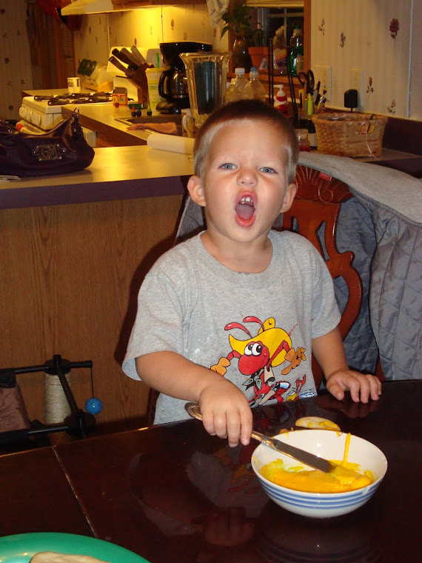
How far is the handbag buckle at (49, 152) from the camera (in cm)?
205.5
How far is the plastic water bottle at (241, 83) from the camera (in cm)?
268.4
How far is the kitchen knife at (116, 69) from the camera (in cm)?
437.1
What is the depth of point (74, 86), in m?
5.164
